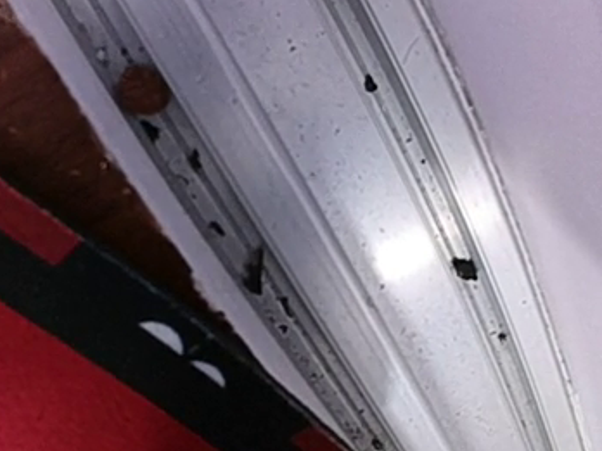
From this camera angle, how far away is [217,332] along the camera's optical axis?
8.0cm

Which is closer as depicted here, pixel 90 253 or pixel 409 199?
pixel 90 253

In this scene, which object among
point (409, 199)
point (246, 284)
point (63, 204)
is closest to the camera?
point (63, 204)

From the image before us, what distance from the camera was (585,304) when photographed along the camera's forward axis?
0.408 ft

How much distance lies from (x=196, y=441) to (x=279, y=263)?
3.6 cm

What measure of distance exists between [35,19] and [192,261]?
38 mm

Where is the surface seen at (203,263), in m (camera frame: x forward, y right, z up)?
(0.081, -0.014, -0.005)

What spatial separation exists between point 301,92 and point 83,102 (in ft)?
0.191

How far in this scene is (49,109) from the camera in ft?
0.220

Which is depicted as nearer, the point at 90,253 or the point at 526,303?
the point at 90,253

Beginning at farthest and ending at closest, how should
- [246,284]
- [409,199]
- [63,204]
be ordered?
[409,199]
[246,284]
[63,204]

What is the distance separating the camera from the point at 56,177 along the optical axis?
0.070m

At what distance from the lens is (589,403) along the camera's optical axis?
0.157 meters

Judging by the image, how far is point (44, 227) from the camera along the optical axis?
70 millimetres

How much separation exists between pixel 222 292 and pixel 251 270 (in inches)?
0.93

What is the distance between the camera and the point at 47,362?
0.076m

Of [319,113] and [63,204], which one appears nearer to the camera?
[63,204]

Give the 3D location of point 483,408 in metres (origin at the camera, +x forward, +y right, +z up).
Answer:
(0.161, 0.054, -0.054)

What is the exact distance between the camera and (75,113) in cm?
6.8

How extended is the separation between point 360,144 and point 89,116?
0.069m

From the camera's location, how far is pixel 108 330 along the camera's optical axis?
0.251 feet

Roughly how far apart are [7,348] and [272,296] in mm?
50

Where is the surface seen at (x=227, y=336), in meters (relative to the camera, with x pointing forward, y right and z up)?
(0.081, -0.010, -0.016)
